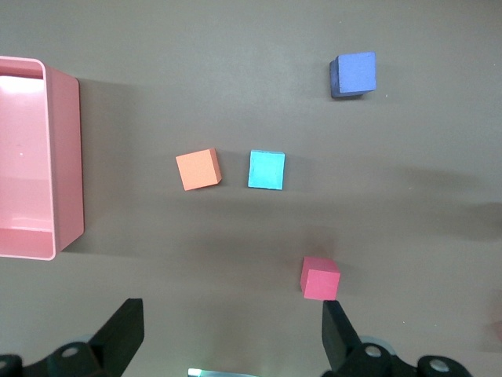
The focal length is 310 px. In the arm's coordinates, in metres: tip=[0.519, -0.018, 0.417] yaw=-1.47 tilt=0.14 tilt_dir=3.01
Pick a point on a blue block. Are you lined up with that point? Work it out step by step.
Blue block: pixel (353, 71)
Where the gripper would land: (254, 180)
Error right in the picture ≈ 0.160 m
Error up in the picture ≈ 0.175 m
Picture right, in the arm's axes = (cos(yaw), sin(yaw)) = (cos(-1.47), sin(-1.47)) = (0.101, -0.995)
Picture up, in the arm's axes = (-sin(yaw), cos(yaw)) = (0.995, 0.101)
Move = error right × picture right + error up × picture up = 0.160 × (0.101, -0.995) + 0.175 × (0.995, 0.101) = (0.190, -0.142) m
Goal = tip + move = (0.519, -0.018) + (0.190, -0.142) = (0.709, -0.160) m
Distance to move = √(0.190² + (-0.142)²) = 0.237 m
Lined up (within 0.02 m)? 0.237 ≥ 0.02, so no
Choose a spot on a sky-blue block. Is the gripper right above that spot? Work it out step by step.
Sky-blue block: pixel (265, 164)
Where the gripper would land: (254, 180)
Error right in the picture ≈ 0.019 m
Error up in the picture ≈ 0.027 m
Picture right, in the arm's axes = (cos(yaw), sin(yaw)) = (cos(-1.47), sin(-1.47)) = (0.101, -0.995)
Picture up, in the arm's axes = (-sin(yaw), cos(yaw)) = (0.995, 0.101)
Move = error right × picture right + error up × picture up = 0.019 × (0.101, -0.995) + 0.027 × (0.995, 0.101) = (0.029, -0.016) m
Goal = tip + move = (0.519, -0.018) + (0.029, -0.016) = (0.548, -0.034) m
Distance to move = √(0.029² + (-0.016)²) = 0.033 m
Lined up (within 0.02 m)? 0.033 ≥ 0.02, so no
